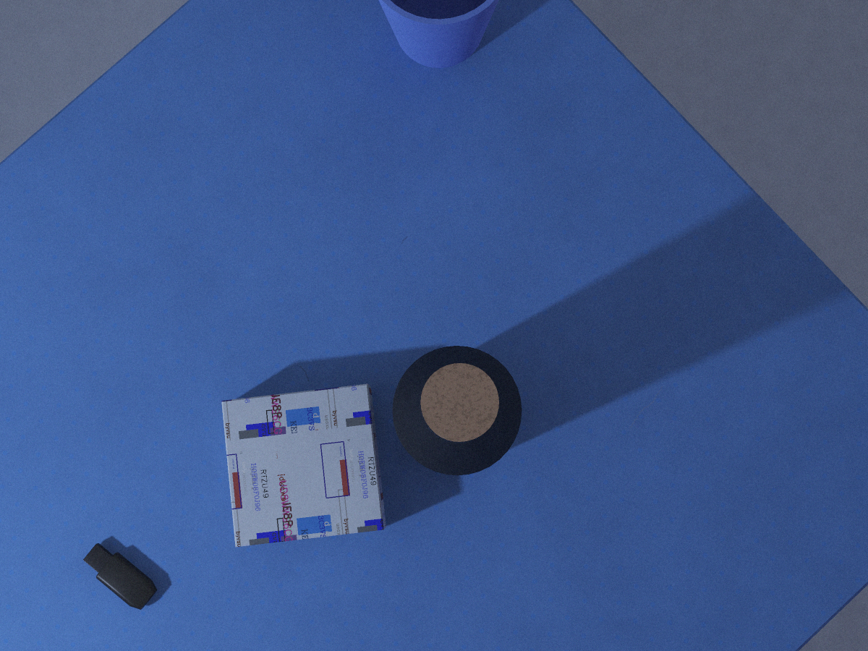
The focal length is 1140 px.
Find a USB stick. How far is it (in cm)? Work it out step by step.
Location: (121, 576)
Endpoints: (90, 551), (149, 599)
Size in the image = √((149 − 90)² + (599 − 551)²) = 76 px
Real size ≈ 4.4 cm
Distance from the camera = focal length × real size / size in the image = 1140 × 4.4 / 76 = 66.0 cm
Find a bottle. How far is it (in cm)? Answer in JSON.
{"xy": [456, 410], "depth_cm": 43.5}
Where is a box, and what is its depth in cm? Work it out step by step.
Location: (303, 465)
Endpoints: (228, 473), (377, 456)
Size in the image = √((377 − 228)² + (473 − 456)²) = 150 px
Real size ≈ 8.4 cm
Distance from the camera = focal length × real size / size in the image = 1140 × 8.4 / 150 = 63.8 cm
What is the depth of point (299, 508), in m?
0.634
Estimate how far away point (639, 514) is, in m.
0.659
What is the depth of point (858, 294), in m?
1.533
